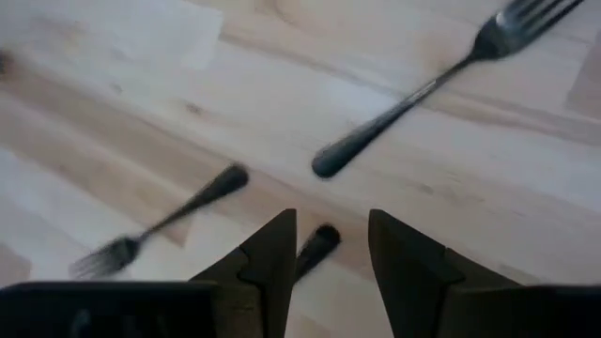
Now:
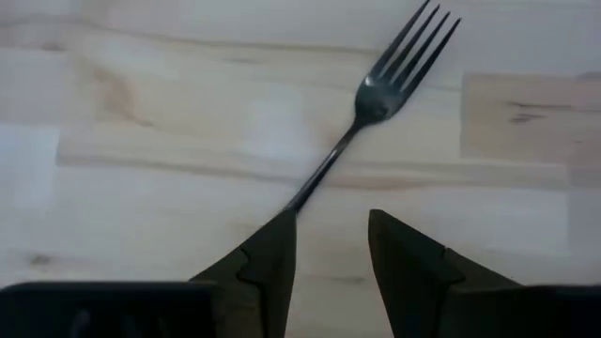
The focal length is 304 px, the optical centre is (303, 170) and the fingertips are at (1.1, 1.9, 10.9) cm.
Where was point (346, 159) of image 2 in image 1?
[449, 87]
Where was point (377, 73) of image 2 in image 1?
[509, 11]
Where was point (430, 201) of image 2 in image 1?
[516, 141]
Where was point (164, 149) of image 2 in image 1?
[300, 46]
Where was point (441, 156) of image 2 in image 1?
[546, 102]
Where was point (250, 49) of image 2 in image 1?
out of view
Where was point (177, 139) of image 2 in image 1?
[312, 39]
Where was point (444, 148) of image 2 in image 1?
[552, 96]
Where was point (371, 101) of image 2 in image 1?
[493, 37]
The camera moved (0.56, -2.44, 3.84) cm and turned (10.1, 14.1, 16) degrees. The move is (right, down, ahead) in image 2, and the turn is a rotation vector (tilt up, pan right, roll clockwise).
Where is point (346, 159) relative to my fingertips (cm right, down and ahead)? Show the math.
Match in image 1: (449, 87)
Lens distortion: small
Without the rotation = (449, 87) rotated by (-10.1, -14.1, -16) degrees = (344, 123)
Shift in y = 123 - 159 = -36 px
Pixels from centre = 123 - 170 = -47 px
Depth = (focal length × move down - pixels from centre × move ahead) / shift = (304 × (-2.44) - (-47) × 3.84) / (-36) = (-741.76 - (-180.48)) / (-36) = -561.28 / (-36) = 15.6 cm
Right of the camera = (x - centre x) × depth / focal length = (346 - 303) × 15.6 / 304 = 2.2 cm
Down from the camera = (y - centre y) × depth / focal length = (159 - 170) × 15.6 / 304 = -0.6 cm
From the fingertips = (right, down, depth) - fingertips = (2.2, -0.6, 15.6) - (1.1, 1.9, 10.9) = (1.1, -2.5, 4.7) cm
Is that point where the fingertips would close? no
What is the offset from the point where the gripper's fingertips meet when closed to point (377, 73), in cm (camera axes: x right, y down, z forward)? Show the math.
Match in image 1: (509, 11)
Lens distortion: small, but the point shifts too little to triangulate reliably
Depth ≈ 14.9 cm
Right of the camera = (x - centre x) × depth / focal length = (377 - 303) × 14.9 / 304 = 3.6 cm
Down from the camera = (y - centre y) × depth / focal length = (73 - 170) × 14.9 / 304 = -4.8 cm
From the fingertips = (right, down, depth) - fingertips = (3.6, -4.8, 14.9) - (1.1, 1.9, 10.9) = (2.5, -6.7, 4.0) cm
Is that point where the fingertips would close? no
